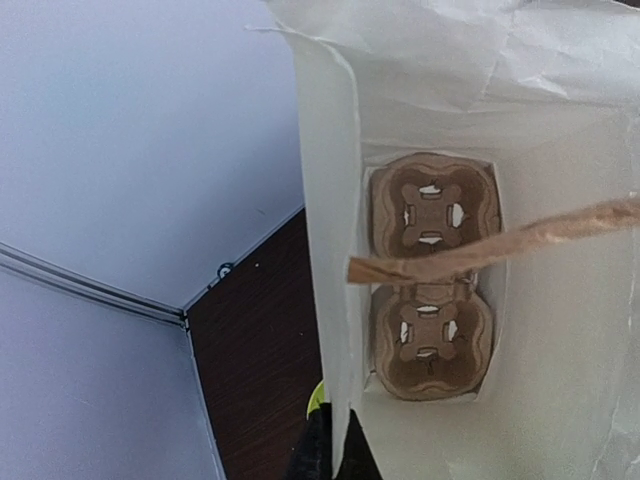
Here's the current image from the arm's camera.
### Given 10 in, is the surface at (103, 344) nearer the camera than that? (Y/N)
N

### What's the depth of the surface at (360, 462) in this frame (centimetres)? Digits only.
6.3

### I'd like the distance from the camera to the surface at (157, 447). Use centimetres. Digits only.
43.2

